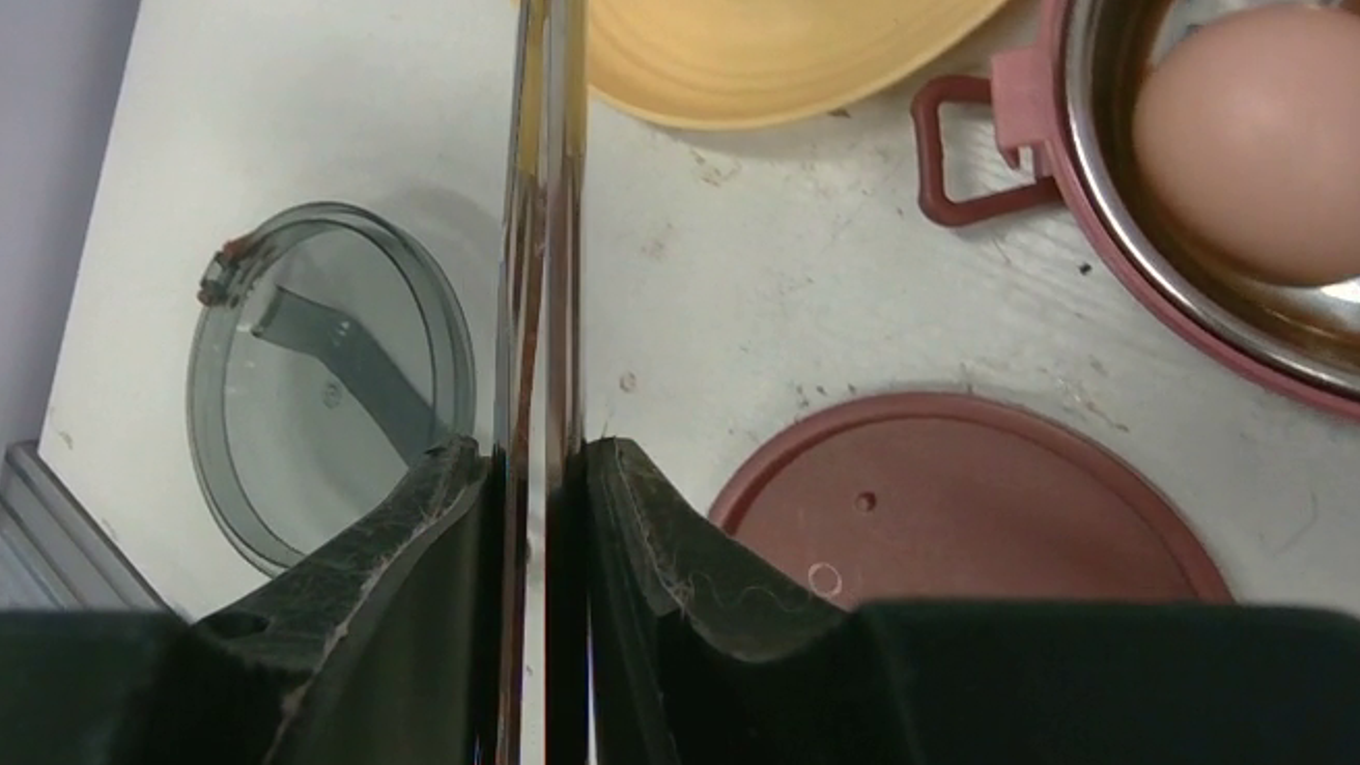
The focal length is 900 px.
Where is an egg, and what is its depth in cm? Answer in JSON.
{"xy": [1282, 110], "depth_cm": 17.4}
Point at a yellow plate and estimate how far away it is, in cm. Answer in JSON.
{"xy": [770, 13], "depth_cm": 27.5}
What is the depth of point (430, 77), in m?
0.366
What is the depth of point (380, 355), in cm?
37.7
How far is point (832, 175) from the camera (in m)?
0.270
